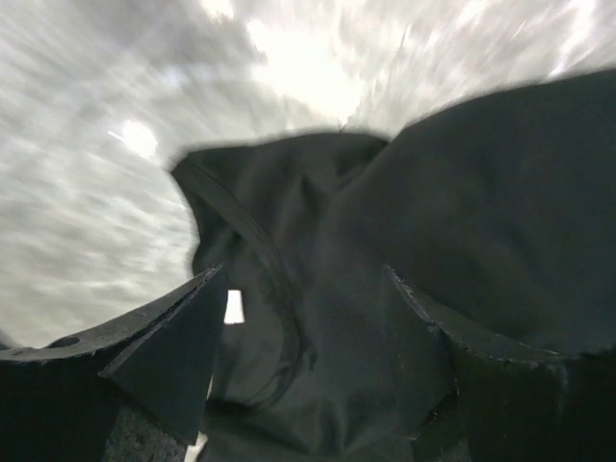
tcp to the black cloth @ (x=486, y=204) along the approach axis, how far
I need it in centimetres. Round it.
Answer:
About 8 centimetres, forward only.
For the next grasp on the black cloth @ (x=486, y=204), shift left or shift right?
Answer:
I'd say right.
